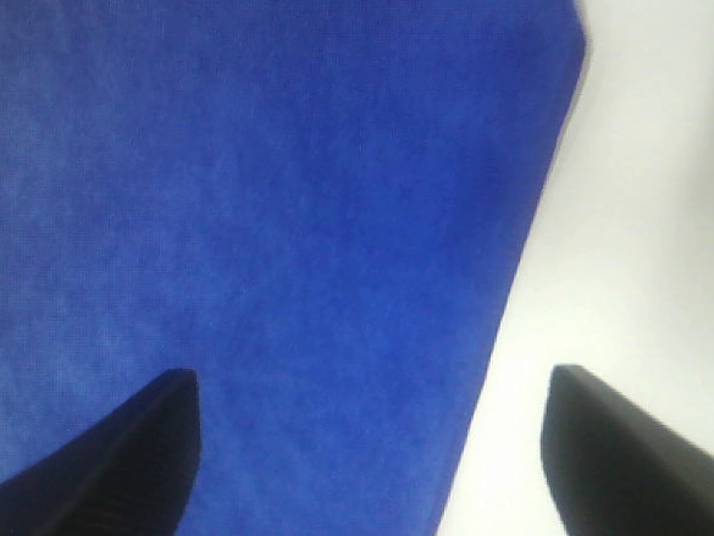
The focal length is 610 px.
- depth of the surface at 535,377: 24.7 cm
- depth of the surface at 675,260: 21.9 cm
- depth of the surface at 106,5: 24.5 cm
